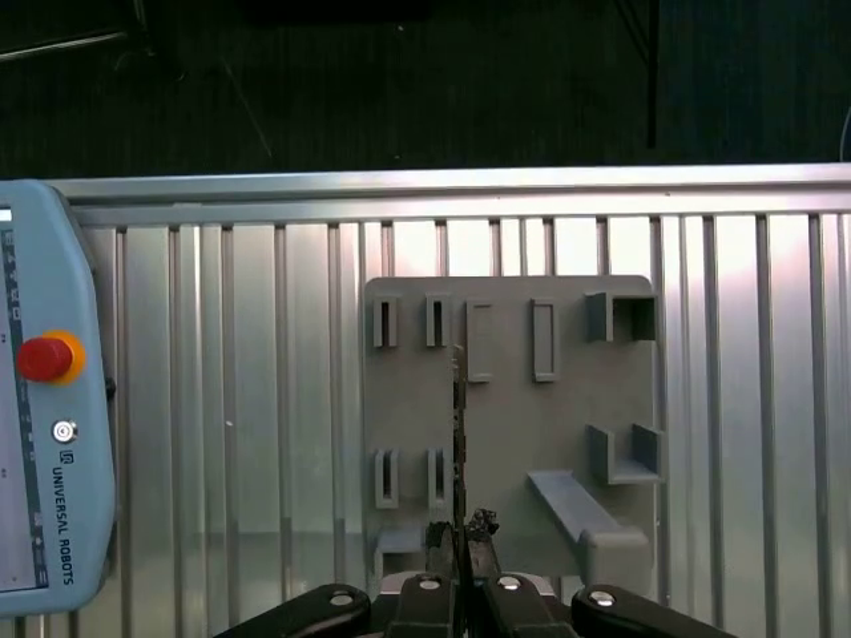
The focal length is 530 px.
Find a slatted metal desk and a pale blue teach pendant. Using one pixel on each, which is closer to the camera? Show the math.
Slatted metal desk: at (267, 400), depth ≈ 38.4 cm
Pale blue teach pendant: at (40, 453), depth ≈ 34.9 cm
Depths: 34.9 < 38.4
Answer: pale blue teach pendant
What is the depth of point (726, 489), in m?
0.383
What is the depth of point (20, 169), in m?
1.175
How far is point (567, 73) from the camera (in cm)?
118.9
